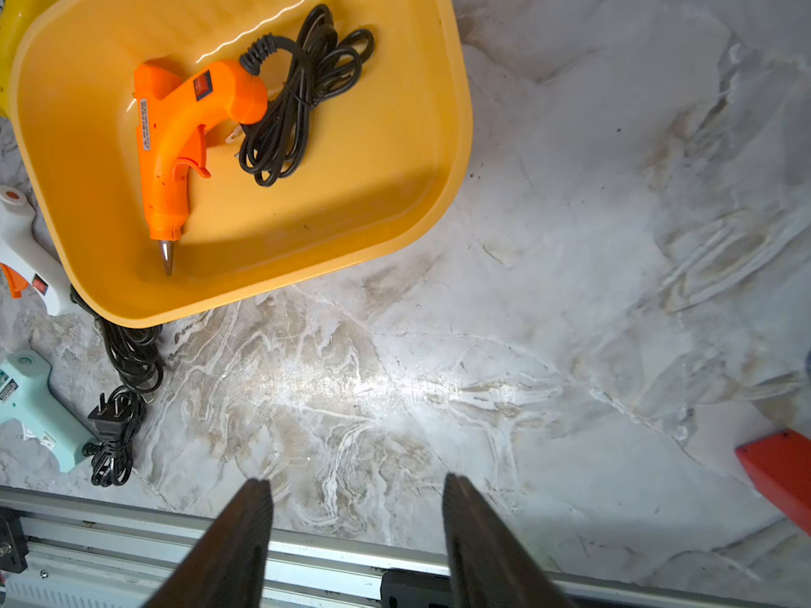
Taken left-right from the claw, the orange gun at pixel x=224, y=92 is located 3 inches to the left.
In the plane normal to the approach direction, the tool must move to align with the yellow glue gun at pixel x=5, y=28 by 10 inches to the left and 5 inches up.
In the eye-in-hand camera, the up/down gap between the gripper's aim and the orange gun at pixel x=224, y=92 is 4 inches up.
